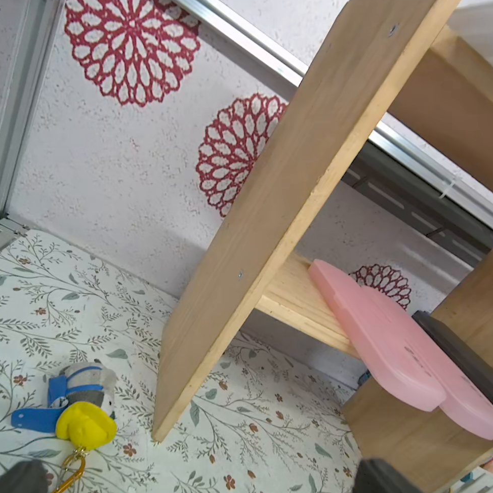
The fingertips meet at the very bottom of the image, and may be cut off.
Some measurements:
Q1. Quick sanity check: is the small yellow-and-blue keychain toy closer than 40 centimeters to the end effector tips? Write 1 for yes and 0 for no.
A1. 1

